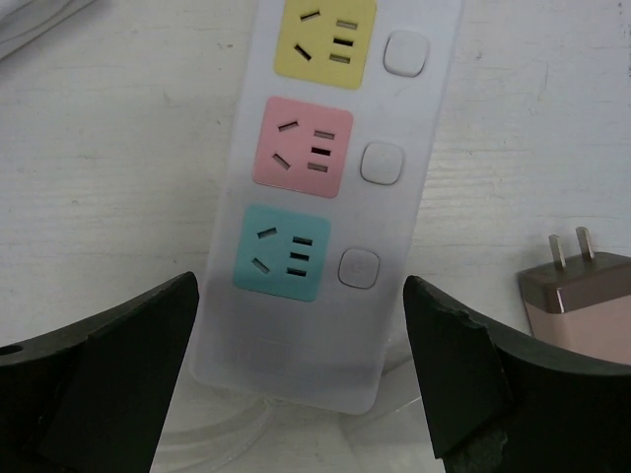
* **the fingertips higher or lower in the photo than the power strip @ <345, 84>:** lower
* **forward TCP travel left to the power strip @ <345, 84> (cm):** 5.7
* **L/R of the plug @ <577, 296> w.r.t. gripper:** right
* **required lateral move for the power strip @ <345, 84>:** right
